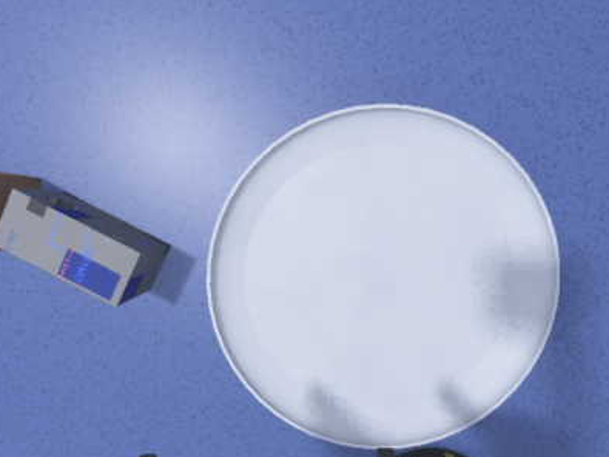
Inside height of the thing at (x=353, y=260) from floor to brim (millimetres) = 13 mm
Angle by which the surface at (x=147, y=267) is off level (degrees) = 90 deg
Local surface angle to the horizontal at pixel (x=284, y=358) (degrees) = 1 deg
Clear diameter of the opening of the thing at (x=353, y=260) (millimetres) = 198 mm
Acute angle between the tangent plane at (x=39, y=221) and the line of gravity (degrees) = 90 deg
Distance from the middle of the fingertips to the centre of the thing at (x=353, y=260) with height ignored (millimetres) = 65 mm
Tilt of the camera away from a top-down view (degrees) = 4 deg
